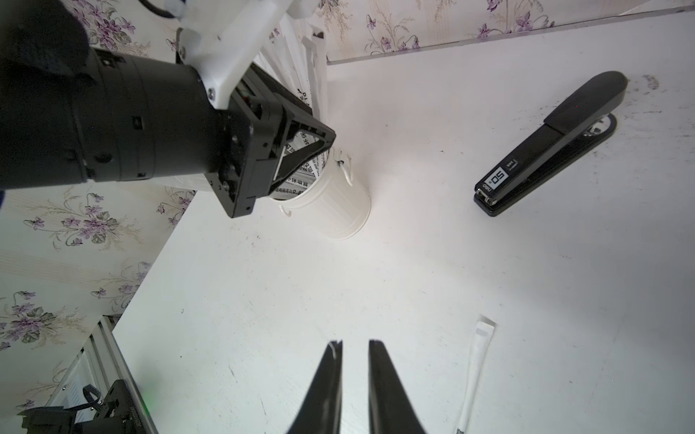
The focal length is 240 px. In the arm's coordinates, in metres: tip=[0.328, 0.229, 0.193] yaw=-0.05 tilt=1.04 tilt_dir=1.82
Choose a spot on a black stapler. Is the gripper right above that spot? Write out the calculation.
Black stapler: pixel (580, 124)
Where the gripper would land: (435, 358)
Gap right in the picture: about 0.161 m
Gap up in the picture: about 0.173 m
Picture right, in the arm's axes = (cos(yaw), sin(yaw)) = (cos(-0.05), sin(-0.05)) = (0.999, -0.050)
Picture up, in the arm's axes = (-sin(yaw), cos(yaw)) = (0.050, 0.999)
Move = gap right * picture right + gap up * picture up = 0.161 * (0.999, -0.050) + 0.173 * (0.050, 0.999) = (0.169, 0.165) m
Goal = tip + move = (0.328, 0.229) + (0.169, 0.165) = (0.497, 0.394) m
Length of the move = sqrt(0.169^2 + 0.165^2) = 0.236 m
Lined up (within 0.02 m)? 0.236 >= 0.02, so no
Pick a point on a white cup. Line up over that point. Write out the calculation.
White cup: pixel (334, 205)
Where the gripper would land: (435, 358)
Gap right in the picture: about -0.077 m
Gap up in the picture: about 0.141 m
Picture right, in the arm's axes = (cos(yaw), sin(yaw)) = (cos(-0.05), sin(-0.05)) = (0.999, -0.050)
Picture up, in the arm's axes = (-sin(yaw), cos(yaw)) = (0.050, 0.999)
Move = gap right * picture right + gap up * picture up = -0.077 * (0.999, -0.050) + 0.141 * (0.050, 0.999) = (-0.070, 0.145) m
Goal = tip + move = (0.328, 0.229) + (-0.070, 0.145) = (0.258, 0.374) m
Length of the move = sqrt((-0.070)^2 + 0.145^2) = 0.161 m
Lined up to begin with (within 0.02 m)? 0.161 >= 0.02, so no
